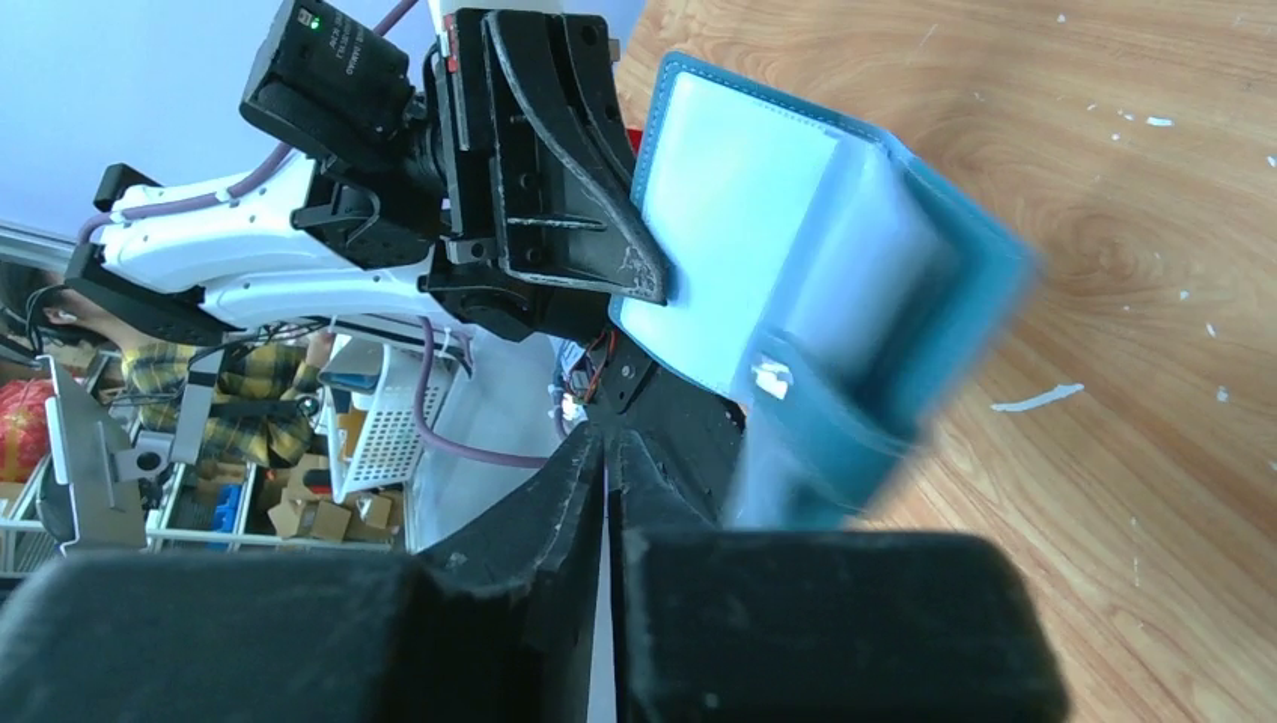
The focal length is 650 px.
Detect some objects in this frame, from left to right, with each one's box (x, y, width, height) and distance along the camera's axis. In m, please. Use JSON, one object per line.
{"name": "silver monitor", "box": [41, 355, 126, 199], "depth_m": 0.682}
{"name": "cardboard box", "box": [268, 499, 84, 43], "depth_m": 4.134}
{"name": "white plastic basket", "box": [325, 345, 128, 157], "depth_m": 0.913}

